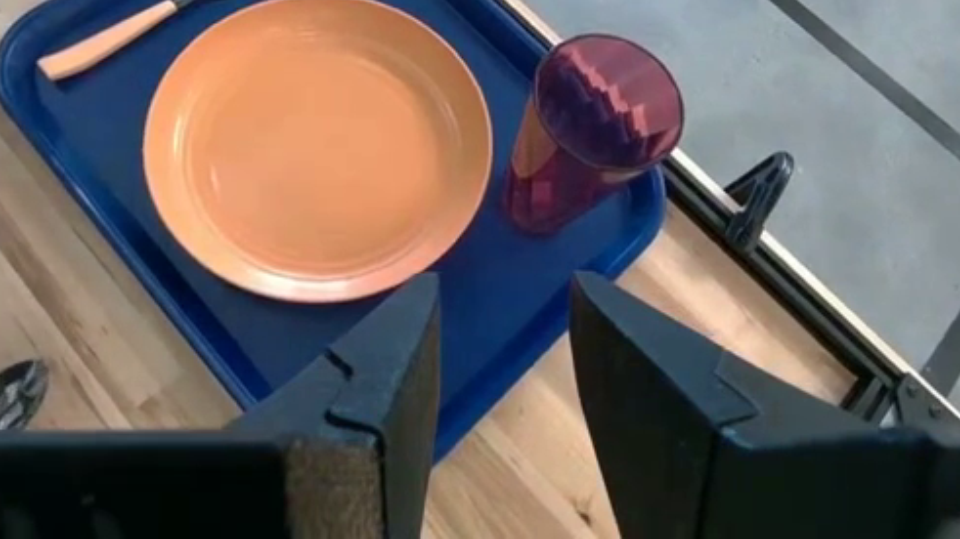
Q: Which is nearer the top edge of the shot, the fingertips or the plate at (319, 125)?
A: The plate at (319, 125) is nearer the top of the shot than the fingertips.
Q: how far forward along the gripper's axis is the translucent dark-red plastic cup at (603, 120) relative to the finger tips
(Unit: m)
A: Looks like 0.252 meters.
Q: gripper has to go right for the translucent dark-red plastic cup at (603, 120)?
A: Yes
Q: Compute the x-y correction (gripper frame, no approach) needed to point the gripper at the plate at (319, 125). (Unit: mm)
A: It's 115 millimeters left and 72 millimeters down.
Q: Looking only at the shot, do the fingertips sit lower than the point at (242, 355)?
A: No.
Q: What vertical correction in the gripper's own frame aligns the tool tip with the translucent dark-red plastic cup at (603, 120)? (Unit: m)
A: Move 0.033 meters down.
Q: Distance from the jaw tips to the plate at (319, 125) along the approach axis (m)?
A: 0.387 meters or so.
